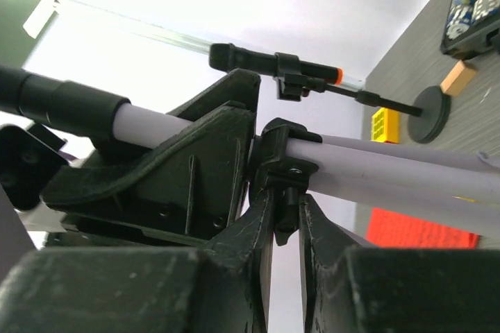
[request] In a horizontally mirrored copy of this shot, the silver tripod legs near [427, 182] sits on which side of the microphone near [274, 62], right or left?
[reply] left
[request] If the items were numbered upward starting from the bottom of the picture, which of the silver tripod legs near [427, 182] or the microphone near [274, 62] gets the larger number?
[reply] the microphone
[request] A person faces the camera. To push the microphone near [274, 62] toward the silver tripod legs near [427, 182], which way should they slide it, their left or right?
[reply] left
